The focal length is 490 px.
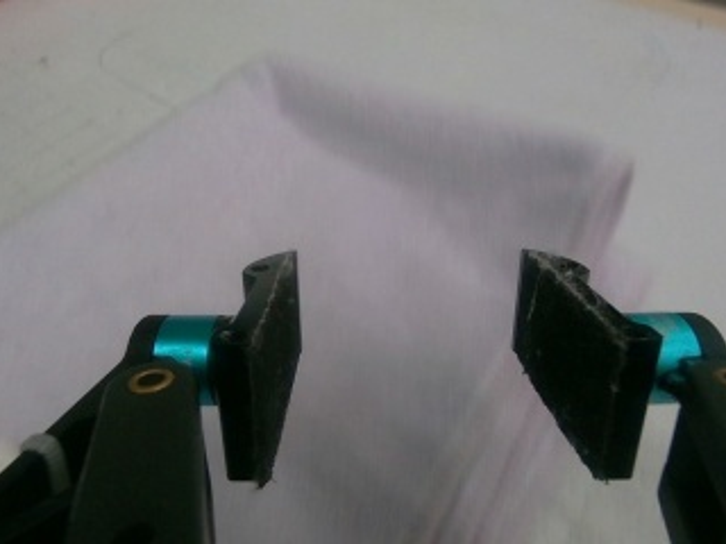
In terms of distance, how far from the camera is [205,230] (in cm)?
19.9

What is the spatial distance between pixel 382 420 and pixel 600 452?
0.083 metres

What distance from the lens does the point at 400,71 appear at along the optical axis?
10.35 inches

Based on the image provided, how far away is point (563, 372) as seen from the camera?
8.4 centimetres

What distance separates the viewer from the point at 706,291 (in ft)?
0.568

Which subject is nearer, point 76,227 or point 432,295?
point 432,295

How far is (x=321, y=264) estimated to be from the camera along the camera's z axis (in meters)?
0.187

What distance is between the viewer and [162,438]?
0.185 feet

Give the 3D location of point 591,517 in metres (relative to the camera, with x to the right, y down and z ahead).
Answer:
(0.061, 0.066, 0.131)

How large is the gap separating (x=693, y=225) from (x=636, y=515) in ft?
0.381

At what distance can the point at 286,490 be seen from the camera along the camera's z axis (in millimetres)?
138

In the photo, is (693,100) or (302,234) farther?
(693,100)

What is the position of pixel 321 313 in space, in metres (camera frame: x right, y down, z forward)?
(-0.015, 0.015, 0.173)

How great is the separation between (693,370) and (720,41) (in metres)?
0.287

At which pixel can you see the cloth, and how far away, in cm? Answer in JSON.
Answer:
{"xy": [400, 227], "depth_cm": 19.6}

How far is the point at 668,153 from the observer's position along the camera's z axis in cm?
21.6

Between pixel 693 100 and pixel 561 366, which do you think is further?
pixel 693 100
